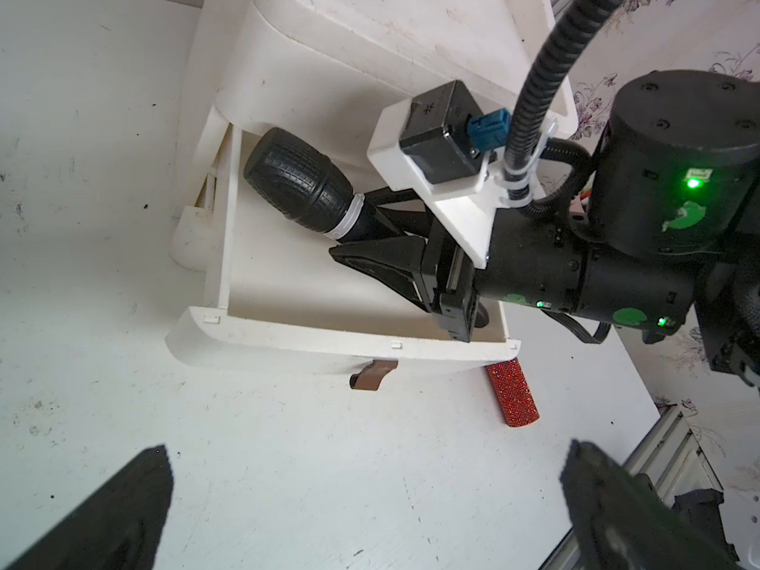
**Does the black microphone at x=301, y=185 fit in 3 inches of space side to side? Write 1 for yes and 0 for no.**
1

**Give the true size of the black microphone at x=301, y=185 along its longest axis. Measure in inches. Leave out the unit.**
3.5

